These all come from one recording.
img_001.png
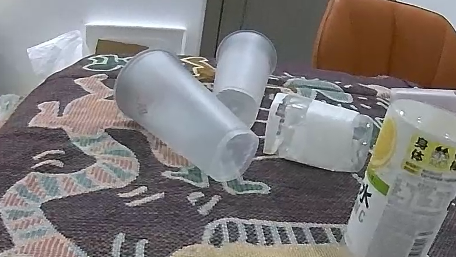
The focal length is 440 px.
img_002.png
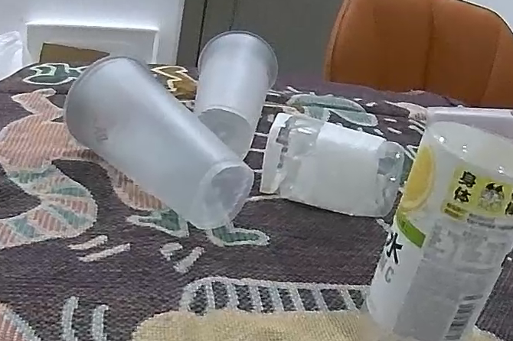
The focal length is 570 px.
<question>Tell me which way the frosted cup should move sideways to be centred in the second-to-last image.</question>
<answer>right</answer>
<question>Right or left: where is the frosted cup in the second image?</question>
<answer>left</answer>
